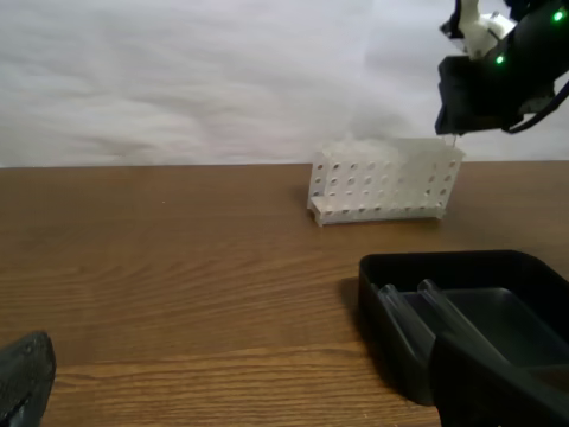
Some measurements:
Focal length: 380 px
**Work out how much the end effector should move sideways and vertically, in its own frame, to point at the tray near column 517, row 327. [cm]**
24.7 cm right; 17.0 cm down

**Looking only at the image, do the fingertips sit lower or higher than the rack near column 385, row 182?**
Lower

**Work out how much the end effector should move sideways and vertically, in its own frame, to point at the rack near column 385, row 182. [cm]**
17.2 cm right; 10.1 cm down

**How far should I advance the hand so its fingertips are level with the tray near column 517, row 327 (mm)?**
Approx. 199 mm

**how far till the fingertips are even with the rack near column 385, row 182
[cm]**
Approx. 38.1 cm

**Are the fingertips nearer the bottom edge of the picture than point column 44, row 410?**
No

